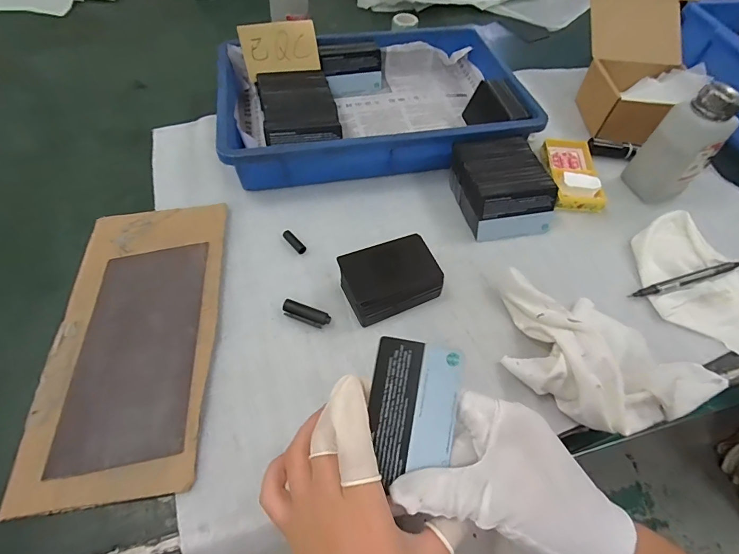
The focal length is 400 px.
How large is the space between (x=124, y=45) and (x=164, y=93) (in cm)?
15.7

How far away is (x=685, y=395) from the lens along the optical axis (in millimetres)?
337

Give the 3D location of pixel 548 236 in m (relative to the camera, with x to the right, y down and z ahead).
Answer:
(0.197, -0.044, 0.438)

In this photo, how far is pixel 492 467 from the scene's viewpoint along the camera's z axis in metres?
0.217

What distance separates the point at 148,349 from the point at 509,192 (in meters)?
0.373

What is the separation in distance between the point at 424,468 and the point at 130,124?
551 millimetres

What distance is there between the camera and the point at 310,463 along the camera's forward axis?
0.219m

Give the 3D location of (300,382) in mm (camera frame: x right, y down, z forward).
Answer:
(-59, 90, 341)

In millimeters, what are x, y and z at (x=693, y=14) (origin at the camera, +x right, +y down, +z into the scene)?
(452, -368, 557)

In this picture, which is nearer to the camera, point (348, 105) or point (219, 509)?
point (219, 509)

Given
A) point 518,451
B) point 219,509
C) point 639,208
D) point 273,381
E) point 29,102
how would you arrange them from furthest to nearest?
point 29,102 > point 639,208 > point 273,381 > point 219,509 > point 518,451

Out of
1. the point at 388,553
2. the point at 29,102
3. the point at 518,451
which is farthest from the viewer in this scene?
the point at 29,102

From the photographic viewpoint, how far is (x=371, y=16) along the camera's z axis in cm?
72.6

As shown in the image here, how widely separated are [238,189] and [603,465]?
1.090m

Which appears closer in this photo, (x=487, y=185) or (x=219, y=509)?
(x=219, y=509)

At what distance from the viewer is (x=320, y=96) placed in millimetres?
485

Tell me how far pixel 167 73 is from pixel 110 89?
81 millimetres

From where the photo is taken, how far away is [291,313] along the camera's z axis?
36.8 centimetres

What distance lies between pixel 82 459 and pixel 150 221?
0.232 m

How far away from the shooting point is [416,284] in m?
0.370

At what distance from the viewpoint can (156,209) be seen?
0.439m

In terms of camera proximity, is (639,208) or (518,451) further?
(639,208)

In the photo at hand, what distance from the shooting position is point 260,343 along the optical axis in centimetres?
35.5
